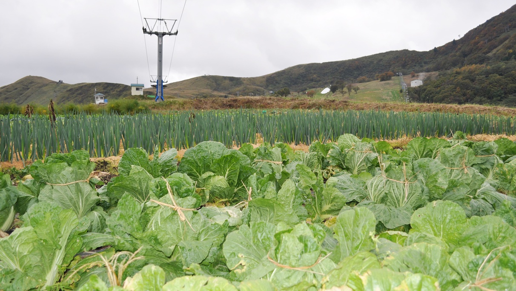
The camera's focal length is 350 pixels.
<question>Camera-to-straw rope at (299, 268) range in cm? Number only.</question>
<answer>97.6</answer>
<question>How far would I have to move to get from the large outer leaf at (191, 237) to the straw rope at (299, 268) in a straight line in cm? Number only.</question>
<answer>48.4</answer>
